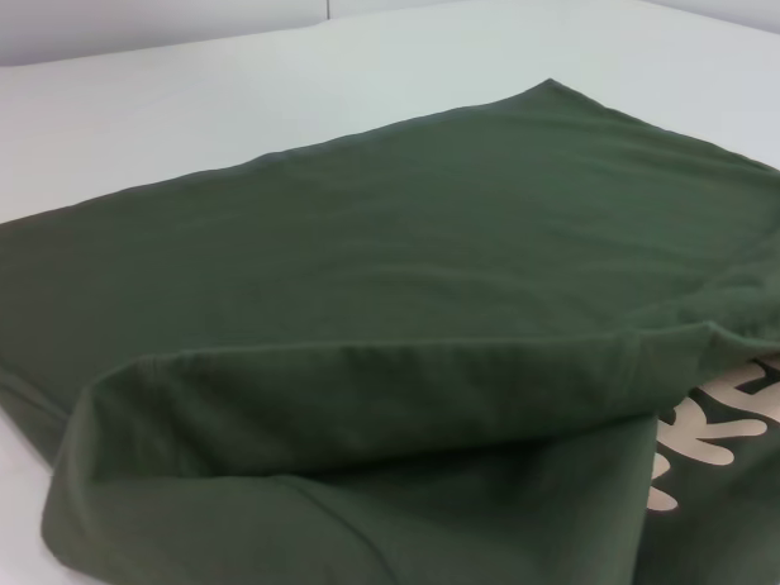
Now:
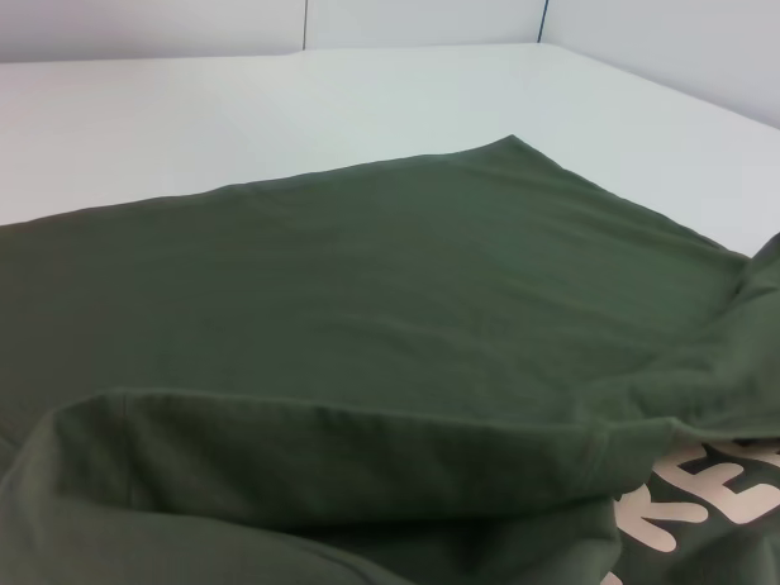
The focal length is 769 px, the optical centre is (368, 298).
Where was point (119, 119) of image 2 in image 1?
[156, 103]
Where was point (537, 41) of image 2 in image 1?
out of view
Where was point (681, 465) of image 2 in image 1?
[739, 386]
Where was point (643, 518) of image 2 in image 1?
[699, 439]
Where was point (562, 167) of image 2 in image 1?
[604, 106]
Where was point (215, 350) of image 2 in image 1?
[260, 309]
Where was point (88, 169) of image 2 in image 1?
[128, 151]
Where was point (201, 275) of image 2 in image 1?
[243, 241]
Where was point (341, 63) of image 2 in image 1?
[370, 28]
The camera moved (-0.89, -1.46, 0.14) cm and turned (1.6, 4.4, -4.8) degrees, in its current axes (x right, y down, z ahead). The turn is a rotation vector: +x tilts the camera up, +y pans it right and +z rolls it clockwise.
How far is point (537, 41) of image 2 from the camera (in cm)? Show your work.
Same point in image 1: out of view, so can't triangulate
Depth ≈ 108.2 cm
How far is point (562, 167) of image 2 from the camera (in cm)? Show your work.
Same point in image 1: (604, 106)
Lens distortion: small
Corrected for the turn = (604, 106) rotated by (-1.6, -4.4, 4.8) degrees = (553, 150)
Parallax in y = 150 - 167 = -17 px
Pixels from centre = 150 - 298 = -148 px
Depth = (focal length * move down - pixels from centre * move ahead) / parallax = (769 * (-1.46) - (-148) * 0.14) / (-17) = (-1122.74 - (-20.72)) / (-17) = -1102.02 / (-17) = 64.8 cm
